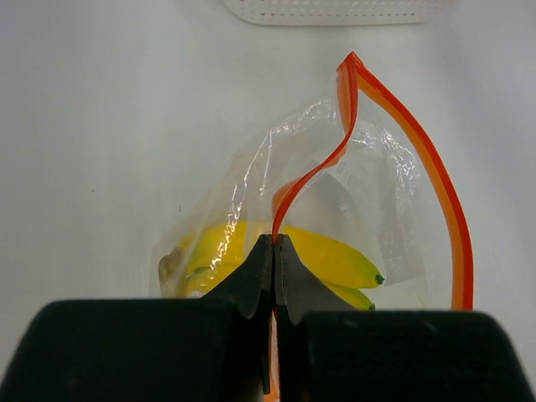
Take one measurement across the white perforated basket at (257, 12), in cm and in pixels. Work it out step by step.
Real size ≈ 25.6 cm
Opposite edges: (233, 12), (436, 12)
Size in the image = 436 - 233 = 203 px
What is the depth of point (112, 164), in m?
0.328
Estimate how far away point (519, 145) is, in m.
0.426
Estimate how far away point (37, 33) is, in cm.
34.0
